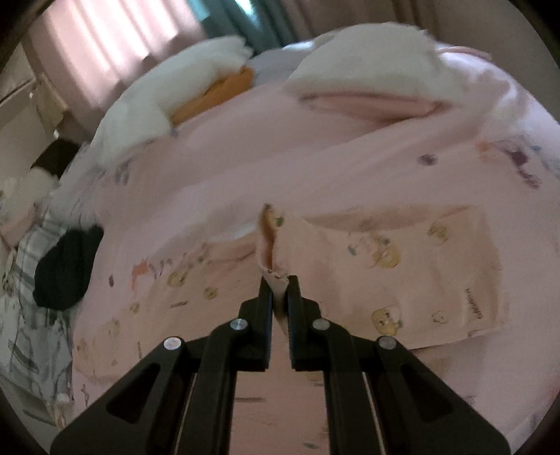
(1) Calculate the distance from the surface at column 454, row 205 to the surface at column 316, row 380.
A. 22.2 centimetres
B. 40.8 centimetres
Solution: A
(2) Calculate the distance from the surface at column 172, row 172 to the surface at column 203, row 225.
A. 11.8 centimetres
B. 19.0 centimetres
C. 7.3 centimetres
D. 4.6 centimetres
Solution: B
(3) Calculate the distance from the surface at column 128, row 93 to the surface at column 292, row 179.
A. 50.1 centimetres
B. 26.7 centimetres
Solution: A
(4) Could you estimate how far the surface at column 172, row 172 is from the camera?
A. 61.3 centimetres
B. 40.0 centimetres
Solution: B
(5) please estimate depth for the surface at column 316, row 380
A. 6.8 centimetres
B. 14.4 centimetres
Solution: B
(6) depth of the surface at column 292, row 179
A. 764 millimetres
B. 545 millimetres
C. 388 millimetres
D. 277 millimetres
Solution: D
